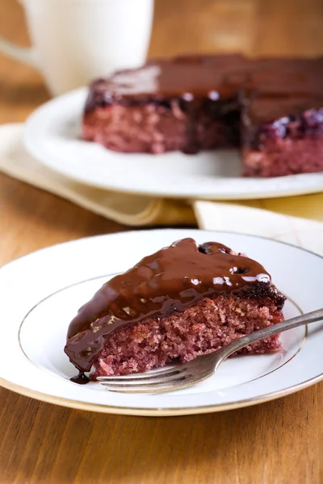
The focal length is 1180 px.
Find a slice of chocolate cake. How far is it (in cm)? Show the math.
Pixel: (174, 310)
Edge pixels: (66, 344), (270, 282)
Span in pixels = √((270 − 66)² + (344 − 282)²) = 213 px
Actual span ≈ 10.5 cm
Depth = focal length × actual span ÷ span in pixels = 1180 × 10.5 ÷ 213 = 58.2 cm
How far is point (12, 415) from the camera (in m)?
0.568
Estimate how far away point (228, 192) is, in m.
0.759
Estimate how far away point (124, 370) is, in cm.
58.1
